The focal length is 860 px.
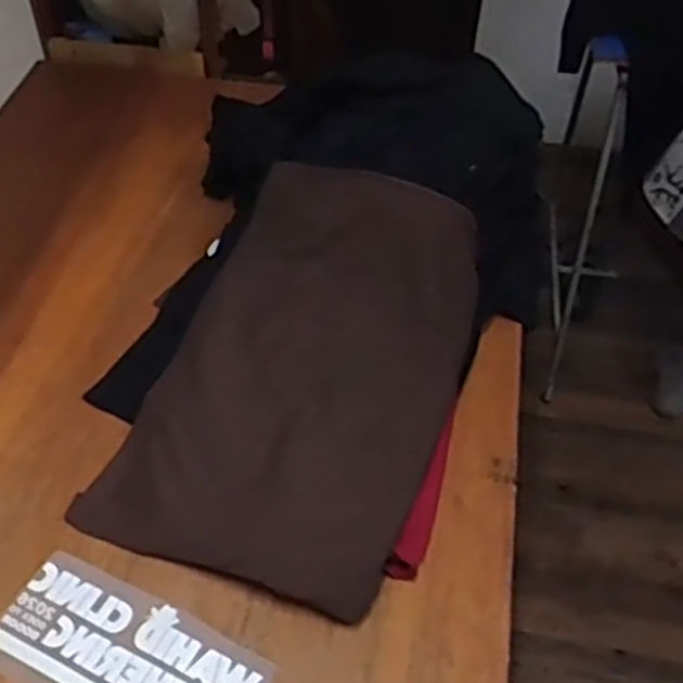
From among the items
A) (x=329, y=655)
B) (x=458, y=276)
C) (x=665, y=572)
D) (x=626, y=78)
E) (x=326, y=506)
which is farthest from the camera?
(x=665, y=572)

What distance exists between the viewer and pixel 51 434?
1021 millimetres

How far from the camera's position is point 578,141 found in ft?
7.607

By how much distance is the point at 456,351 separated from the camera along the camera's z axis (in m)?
1.064

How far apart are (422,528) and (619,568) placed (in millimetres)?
1032

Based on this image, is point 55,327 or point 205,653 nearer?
point 205,653

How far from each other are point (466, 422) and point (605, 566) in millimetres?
912

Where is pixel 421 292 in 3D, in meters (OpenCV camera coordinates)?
(0.094, -0.058, 1.033)

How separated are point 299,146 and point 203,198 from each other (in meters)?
0.168

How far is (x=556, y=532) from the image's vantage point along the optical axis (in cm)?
187.2

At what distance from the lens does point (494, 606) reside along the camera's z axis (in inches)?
35.05

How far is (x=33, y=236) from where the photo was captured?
1.266 metres

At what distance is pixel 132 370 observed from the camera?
1.122 metres

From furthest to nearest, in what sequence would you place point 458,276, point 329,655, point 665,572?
point 665,572
point 458,276
point 329,655

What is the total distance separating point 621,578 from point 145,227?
1202 millimetres

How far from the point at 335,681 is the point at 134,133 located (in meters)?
0.985

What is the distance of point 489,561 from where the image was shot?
917 millimetres

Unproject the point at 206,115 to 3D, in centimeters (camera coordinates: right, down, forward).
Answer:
(-22.7, -37.7, 146.2)

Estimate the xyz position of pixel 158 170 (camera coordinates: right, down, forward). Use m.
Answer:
(-0.290, -0.269, 1.373)

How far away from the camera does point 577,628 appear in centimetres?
171.0

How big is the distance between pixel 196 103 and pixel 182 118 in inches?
2.22

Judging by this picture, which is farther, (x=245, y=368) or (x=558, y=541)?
(x=558, y=541)

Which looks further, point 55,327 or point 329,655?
point 55,327
